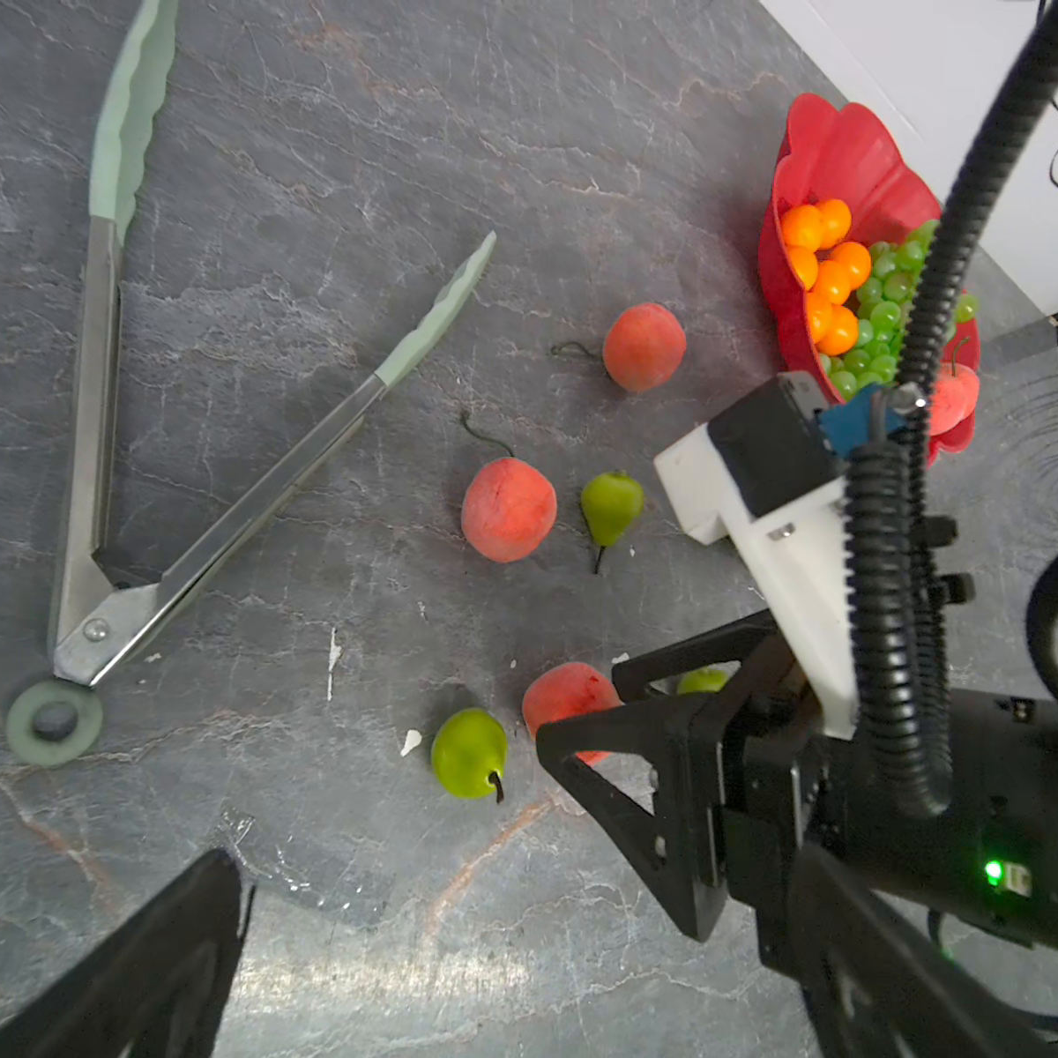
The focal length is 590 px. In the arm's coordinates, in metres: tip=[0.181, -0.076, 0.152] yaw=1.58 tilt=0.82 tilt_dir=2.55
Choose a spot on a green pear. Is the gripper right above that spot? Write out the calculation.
Green pear: at (467, 751)
Going straight down, the gripper lands at: (302, 749)
Offset right in the picture ~ 0.055 m
Offset up in the picture ~ -0.003 m
Picture right, in the arm's axes = (cos(yaw), sin(yaw)) = (cos(1.58), sin(1.58)) = (-0.009, 1.000)
Picture up, in the arm's axes = (-sin(yaw), cos(yaw)) = (-1.000, -0.009)
Move = offset right * picture right + offset up * picture up = 0.055 * (-0.009, 1.000) + (-0.003) * (-1.000, -0.009) = (0.003, 0.055) m
Goal = tip + move = (0.181, -0.076) + (0.003, 0.055) = (0.184, -0.021) m
Distance to move = sqrt(0.003**2 + 0.055**2) = 0.055 m
Lined up (within 0.02 m)? 0.055 >= 0.02, so no
